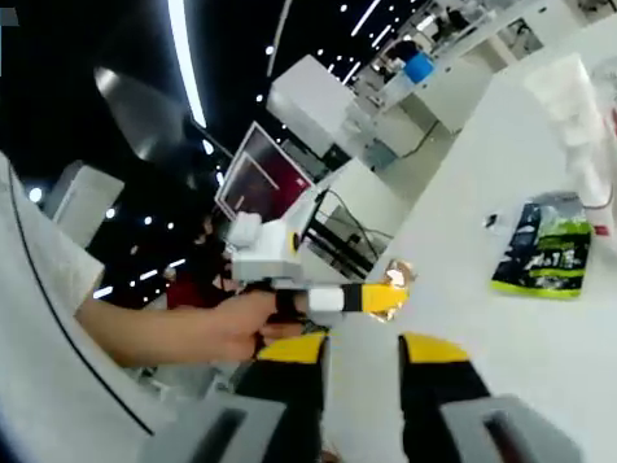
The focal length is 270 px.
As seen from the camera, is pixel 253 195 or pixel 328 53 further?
pixel 328 53

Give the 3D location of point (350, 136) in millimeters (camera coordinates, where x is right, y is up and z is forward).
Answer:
(682, 1602, 4363)

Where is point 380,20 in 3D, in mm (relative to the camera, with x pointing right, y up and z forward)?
(1205, 4159, 4019)

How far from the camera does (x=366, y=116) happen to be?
3.698 meters

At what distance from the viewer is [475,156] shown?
50.2 cm

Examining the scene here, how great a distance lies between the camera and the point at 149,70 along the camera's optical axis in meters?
1.999

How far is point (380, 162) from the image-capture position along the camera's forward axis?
4.298 meters

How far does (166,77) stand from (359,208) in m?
2.448

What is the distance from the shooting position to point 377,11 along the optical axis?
12.791 feet

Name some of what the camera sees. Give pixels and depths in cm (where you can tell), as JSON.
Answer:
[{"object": "gold sachet", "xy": [398, 273], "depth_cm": 26.1}, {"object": "green sachet", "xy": [547, 258], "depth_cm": 20.3}, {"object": "white shirt", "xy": [18, 326]}]

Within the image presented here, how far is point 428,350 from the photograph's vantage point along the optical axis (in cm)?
9.3

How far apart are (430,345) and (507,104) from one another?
71.6 cm

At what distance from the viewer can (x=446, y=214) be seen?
464 mm

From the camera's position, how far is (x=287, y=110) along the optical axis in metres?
4.576

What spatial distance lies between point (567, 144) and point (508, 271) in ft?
0.559

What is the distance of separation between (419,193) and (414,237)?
2181mm

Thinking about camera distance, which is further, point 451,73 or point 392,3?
point 392,3
